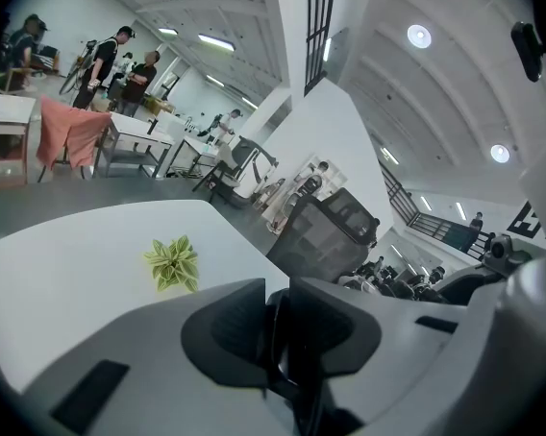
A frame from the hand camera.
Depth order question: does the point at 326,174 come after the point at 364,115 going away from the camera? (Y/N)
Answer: N.
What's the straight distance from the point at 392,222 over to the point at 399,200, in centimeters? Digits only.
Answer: 214
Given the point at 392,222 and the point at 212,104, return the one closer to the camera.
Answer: point at 392,222
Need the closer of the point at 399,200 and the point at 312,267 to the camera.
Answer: point at 312,267
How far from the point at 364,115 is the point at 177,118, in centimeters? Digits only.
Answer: 780
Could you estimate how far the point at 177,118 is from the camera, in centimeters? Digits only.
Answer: 342
